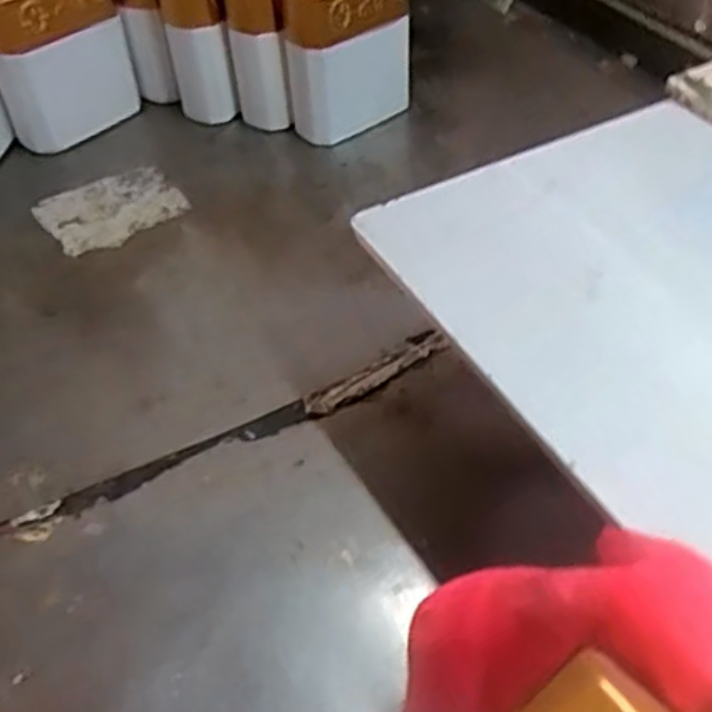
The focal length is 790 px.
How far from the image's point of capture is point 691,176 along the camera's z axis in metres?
0.466

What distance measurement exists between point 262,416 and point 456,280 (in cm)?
15.2

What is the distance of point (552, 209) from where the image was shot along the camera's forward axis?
0.456m

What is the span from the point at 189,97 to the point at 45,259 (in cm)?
21.1

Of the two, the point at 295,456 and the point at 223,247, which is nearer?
the point at 295,456

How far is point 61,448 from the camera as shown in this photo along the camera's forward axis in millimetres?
495

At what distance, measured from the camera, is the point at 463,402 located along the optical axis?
50.6 cm

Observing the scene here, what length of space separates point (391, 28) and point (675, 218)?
0.995 ft

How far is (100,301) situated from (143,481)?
0.171 m

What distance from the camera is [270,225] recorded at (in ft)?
2.066

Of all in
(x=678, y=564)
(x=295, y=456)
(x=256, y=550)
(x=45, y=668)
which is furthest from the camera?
(x=295, y=456)

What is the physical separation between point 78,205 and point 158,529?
1.066 feet

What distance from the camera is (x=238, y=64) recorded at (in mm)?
690

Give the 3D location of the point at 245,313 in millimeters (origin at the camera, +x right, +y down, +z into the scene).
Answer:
(-78, -30, 568)

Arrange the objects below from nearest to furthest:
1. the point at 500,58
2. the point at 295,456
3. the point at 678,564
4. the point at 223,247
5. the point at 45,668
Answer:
the point at 678,564
the point at 45,668
the point at 295,456
the point at 223,247
the point at 500,58

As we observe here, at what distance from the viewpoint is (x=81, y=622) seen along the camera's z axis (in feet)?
1.343

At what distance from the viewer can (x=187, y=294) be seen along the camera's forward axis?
0.588m

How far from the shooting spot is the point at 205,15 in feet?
2.222

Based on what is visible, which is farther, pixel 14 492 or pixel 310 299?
pixel 310 299

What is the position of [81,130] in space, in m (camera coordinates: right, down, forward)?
(-0.247, -0.203, 0.734)

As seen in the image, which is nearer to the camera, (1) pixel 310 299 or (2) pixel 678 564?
(2) pixel 678 564

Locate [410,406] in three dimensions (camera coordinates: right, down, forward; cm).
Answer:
(3.6, 3.3, 51.0)

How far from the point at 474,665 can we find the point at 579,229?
27.2 cm
